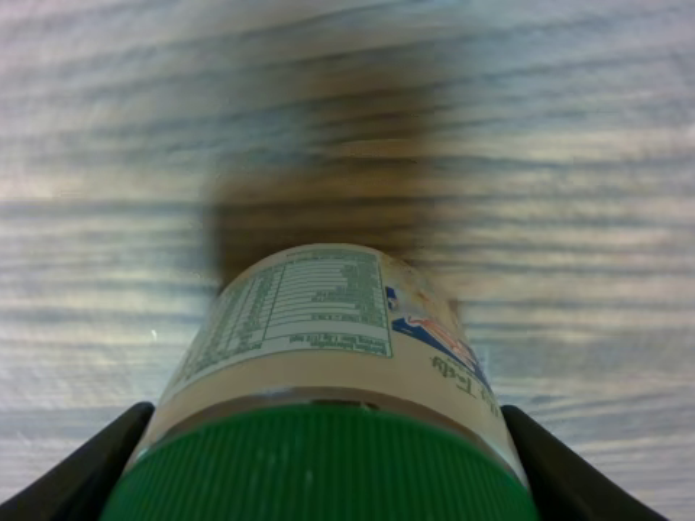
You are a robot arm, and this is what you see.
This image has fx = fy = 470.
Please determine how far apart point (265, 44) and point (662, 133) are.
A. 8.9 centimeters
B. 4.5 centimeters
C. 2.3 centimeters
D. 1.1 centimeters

A.

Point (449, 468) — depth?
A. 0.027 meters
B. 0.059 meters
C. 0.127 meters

B.

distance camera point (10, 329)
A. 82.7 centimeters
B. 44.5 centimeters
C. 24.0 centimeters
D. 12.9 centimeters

D.

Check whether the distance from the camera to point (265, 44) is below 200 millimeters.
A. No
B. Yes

B.

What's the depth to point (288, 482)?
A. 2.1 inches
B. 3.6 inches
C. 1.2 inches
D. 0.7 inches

A.

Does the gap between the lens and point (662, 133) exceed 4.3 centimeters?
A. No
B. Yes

B.

